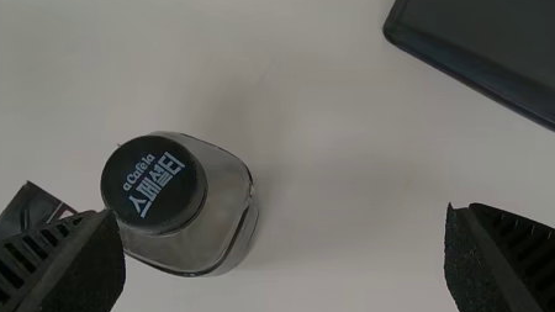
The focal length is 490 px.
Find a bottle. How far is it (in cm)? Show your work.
Pixel: (217, 217)
Edges: (156, 268), (199, 140)
Apparent size = √((199 - 156)² + (268 - 140)²) = 135 px
Real size ≈ 6.4 cm
Distance from the camera = focal length · real size / apparent size = 490 · 6.4 / 135 = 23.2 cm
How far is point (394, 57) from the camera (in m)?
0.387
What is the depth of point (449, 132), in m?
0.376
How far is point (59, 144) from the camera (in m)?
0.363
